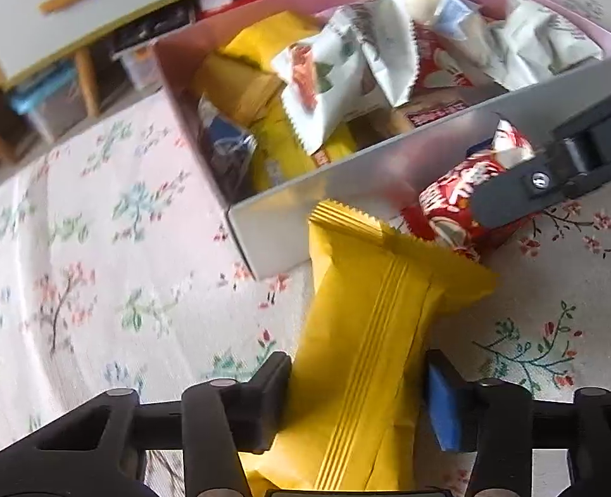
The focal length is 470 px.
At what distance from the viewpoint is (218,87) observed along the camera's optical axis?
26.1 cm

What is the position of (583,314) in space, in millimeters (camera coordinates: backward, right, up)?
(-166, 112, -27)

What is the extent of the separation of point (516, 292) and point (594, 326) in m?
0.036

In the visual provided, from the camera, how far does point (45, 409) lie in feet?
0.626

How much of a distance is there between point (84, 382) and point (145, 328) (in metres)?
0.040

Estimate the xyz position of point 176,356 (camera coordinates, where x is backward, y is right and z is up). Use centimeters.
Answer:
(-19.7, -5.7, -4.6)

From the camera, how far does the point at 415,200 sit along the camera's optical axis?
20.7 centimetres

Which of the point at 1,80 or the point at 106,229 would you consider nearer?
the point at 106,229

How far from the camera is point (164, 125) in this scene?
0.305m

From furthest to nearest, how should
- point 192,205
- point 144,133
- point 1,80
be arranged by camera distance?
1. point 1,80
2. point 144,133
3. point 192,205

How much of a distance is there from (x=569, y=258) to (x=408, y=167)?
0.082 meters

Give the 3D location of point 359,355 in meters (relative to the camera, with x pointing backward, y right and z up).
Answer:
(-0.127, 0.014, -0.029)

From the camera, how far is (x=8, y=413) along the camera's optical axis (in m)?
0.192

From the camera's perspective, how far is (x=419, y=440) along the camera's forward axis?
153 millimetres

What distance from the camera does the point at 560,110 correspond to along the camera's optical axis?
21.2cm

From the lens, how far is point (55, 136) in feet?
3.076

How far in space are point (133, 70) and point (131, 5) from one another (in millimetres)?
165

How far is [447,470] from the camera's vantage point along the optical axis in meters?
0.145

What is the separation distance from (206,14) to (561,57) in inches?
33.86

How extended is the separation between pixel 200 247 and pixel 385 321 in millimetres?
129

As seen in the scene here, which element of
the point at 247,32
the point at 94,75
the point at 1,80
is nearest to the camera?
the point at 247,32

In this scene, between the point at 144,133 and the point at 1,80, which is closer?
the point at 144,133

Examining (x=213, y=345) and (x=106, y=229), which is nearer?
(x=213, y=345)
